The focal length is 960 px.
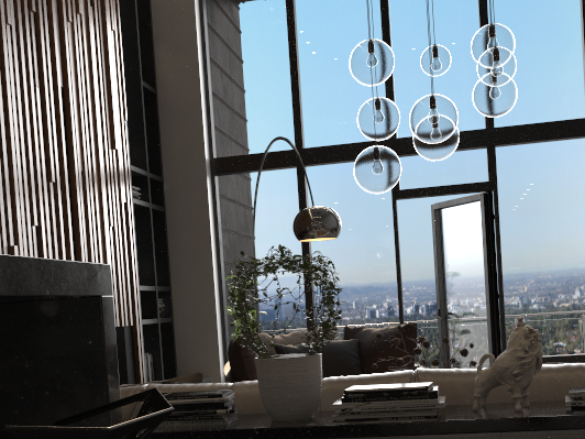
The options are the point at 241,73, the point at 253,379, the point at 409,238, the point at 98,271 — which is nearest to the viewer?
the point at 98,271

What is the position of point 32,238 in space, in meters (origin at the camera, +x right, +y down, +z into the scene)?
(-1.57, 0.11, 5.76)

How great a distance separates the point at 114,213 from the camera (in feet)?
23.7

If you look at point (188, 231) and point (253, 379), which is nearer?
point (253, 379)

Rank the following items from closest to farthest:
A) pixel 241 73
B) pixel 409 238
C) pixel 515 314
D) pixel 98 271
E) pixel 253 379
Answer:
pixel 98 271, pixel 253 379, pixel 515 314, pixel 241 73, pixel 409 238

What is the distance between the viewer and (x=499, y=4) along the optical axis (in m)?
9.04

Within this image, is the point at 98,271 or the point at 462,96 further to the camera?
the point at 462,96

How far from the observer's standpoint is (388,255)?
902 cm

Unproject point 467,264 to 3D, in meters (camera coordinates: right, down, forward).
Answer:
(1.64, 0.43, 9.18)

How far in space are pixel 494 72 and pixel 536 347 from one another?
2190 mm

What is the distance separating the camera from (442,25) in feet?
29.9

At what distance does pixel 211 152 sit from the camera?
9.27 m

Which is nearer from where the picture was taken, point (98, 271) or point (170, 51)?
point (98, 271)

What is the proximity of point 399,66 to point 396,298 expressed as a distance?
2.11 m

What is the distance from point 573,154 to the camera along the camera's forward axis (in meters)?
8.83

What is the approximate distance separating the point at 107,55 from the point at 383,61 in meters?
2.89

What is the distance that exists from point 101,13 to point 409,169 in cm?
318

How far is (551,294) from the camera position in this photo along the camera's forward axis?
8762mm

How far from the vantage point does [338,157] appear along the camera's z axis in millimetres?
9060

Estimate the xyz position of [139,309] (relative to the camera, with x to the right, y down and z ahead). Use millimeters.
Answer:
(-1214, 709, 7550)

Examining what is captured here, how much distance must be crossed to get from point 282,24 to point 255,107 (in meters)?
0.79

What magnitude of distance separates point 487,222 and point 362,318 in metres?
1.41

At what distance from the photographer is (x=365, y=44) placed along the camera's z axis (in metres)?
5.24
